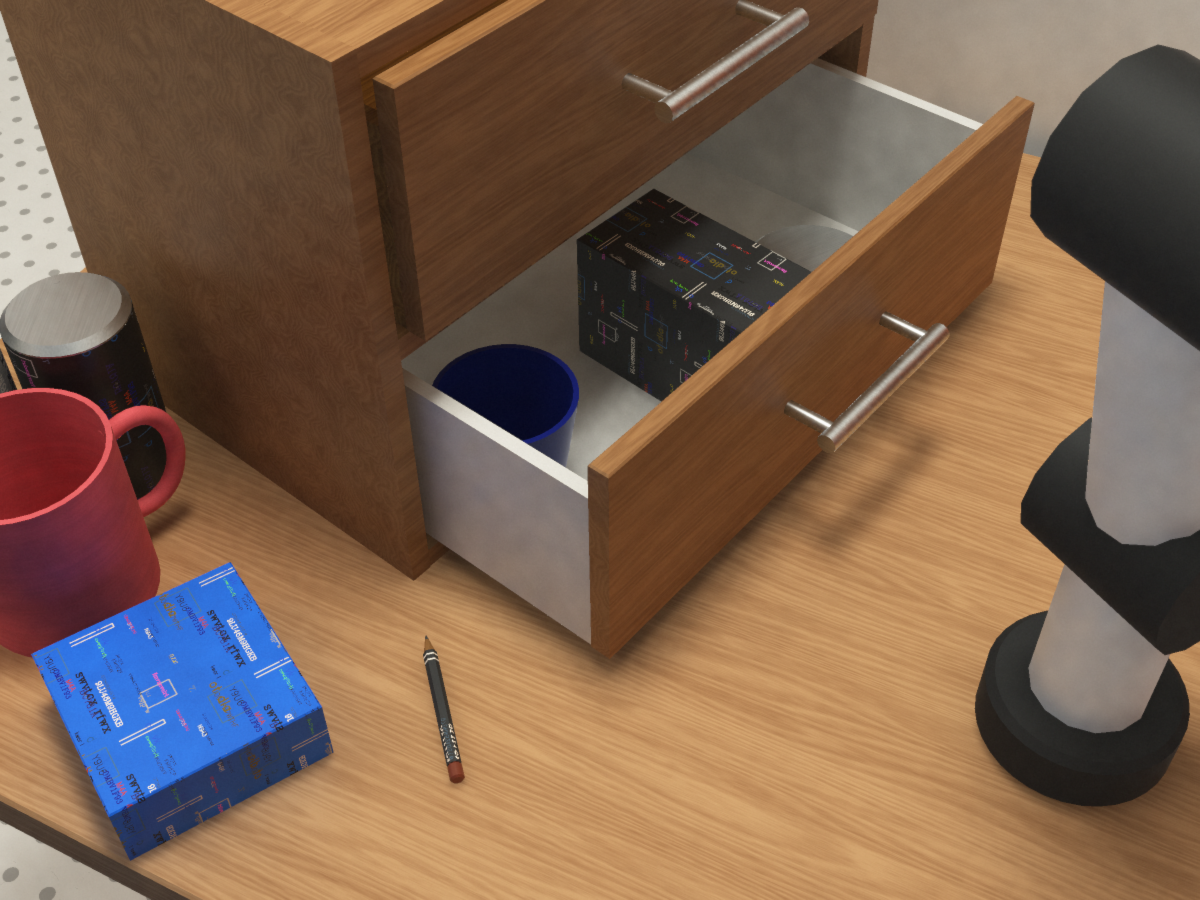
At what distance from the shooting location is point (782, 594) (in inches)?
29.90

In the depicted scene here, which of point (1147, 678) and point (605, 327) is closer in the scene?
point (1147, 678)

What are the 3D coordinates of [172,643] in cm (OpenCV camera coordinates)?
(-20.4, 9.3, 69.1)

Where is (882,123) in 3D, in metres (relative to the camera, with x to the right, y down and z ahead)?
(0.173, -0.200, 0.887)

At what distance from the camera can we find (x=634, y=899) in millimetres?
641

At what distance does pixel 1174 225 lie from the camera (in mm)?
423

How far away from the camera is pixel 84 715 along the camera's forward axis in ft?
2.175

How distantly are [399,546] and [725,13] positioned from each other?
0.319 metres

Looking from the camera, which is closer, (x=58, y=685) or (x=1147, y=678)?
(x=1147, y=678)

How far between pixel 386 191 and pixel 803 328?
0.723 ft

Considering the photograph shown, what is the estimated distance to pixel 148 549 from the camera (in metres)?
0.750

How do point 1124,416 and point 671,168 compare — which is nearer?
point 1124,416

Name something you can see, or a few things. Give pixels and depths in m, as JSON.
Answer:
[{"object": "mug", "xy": [82, 533], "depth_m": 0.688}, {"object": "pencil", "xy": [443, 713], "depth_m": 0.702}]

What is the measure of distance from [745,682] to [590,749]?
8.6 centimetres

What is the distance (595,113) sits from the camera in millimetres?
677

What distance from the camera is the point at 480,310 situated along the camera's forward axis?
0.897 m

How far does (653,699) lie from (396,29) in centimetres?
34.1

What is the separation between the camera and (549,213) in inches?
27.00
